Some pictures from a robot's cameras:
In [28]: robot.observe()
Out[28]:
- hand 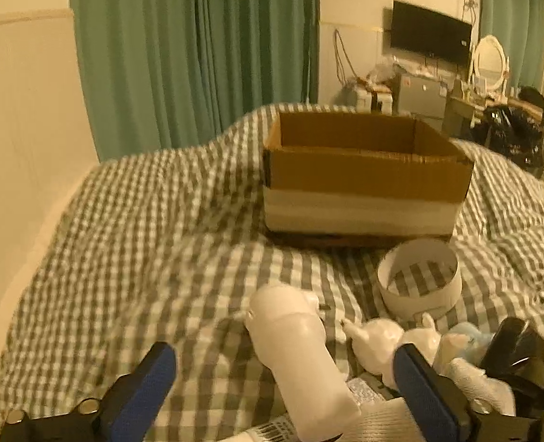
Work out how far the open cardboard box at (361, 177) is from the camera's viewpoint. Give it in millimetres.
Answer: 271 mm
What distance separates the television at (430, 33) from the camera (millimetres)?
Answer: 1777 mm
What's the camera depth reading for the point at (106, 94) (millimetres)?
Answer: 965 mm
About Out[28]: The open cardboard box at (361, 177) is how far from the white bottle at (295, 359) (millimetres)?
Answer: 191 mm
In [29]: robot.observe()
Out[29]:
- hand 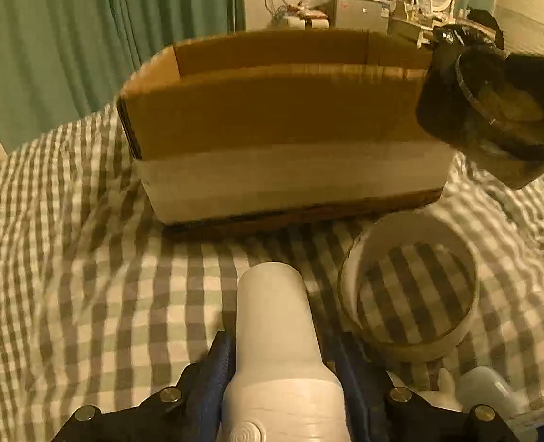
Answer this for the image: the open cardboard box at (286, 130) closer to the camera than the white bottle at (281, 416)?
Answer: no
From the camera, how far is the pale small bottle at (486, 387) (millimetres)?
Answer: 98 mm
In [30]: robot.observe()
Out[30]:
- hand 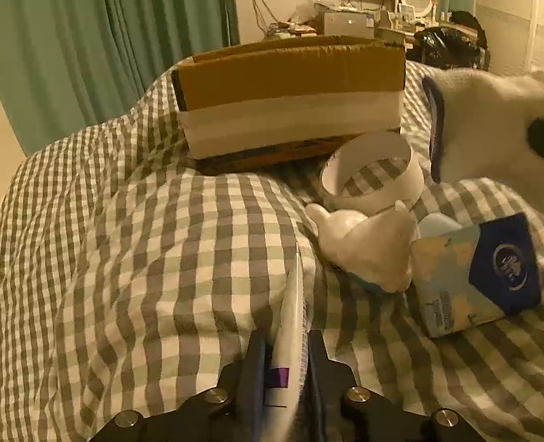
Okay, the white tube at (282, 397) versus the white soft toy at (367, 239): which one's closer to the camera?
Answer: the white tube
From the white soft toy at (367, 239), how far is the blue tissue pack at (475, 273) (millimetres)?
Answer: 61 mm
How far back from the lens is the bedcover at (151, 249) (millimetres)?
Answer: 171 mm
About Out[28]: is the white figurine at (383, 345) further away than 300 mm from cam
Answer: no
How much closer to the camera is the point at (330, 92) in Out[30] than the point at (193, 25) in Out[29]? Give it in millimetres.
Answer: 1538 mm
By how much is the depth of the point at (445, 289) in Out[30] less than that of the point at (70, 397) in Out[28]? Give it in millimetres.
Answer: 97 mm
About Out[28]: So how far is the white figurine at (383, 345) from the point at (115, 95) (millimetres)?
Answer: 1302 mm
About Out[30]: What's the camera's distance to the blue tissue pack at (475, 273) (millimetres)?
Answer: 120 mm
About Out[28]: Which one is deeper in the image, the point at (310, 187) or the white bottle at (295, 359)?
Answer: the point at (310, 187)
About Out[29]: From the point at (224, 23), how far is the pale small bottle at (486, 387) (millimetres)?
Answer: 2411 mm
